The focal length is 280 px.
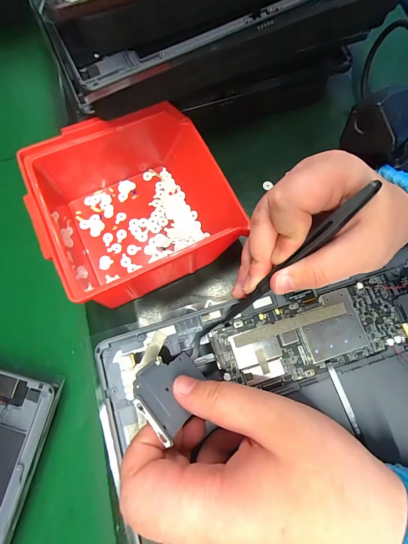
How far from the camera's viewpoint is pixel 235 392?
0.13 meters

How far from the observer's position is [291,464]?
0.10 m

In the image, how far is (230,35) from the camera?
179 millimetres

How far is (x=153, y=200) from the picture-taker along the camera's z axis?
0.831 ft

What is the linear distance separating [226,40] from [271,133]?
113 mm

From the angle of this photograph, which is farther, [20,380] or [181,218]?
[181,218]

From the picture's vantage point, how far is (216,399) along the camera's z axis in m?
0.13

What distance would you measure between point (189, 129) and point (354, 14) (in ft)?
0.47

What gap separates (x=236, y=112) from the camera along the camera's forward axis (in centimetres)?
27.6

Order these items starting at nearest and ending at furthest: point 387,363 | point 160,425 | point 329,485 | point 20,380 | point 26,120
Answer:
point 329,485
point 160,425
point 387,363
point 20,380
point 26,120

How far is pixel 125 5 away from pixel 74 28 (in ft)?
0.11

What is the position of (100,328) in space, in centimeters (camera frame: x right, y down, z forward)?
(-8.5, 4.7, 22.8)

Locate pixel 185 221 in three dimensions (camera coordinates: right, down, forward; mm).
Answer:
(-17, -46, 248)

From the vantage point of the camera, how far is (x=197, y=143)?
0.764 feet

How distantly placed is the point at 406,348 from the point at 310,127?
0.22m

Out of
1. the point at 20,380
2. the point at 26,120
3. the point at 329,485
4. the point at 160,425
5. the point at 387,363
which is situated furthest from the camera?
the point at 26,120

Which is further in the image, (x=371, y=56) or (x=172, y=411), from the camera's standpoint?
(x=371, y=56)

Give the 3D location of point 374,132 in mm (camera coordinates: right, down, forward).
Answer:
(103, -85, 168)

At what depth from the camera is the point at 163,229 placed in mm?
245

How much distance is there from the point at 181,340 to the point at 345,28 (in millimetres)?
266

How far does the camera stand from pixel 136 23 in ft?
0.56

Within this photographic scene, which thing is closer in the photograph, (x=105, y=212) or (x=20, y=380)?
(x=20, y=380)

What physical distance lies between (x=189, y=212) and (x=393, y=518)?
0.731ft
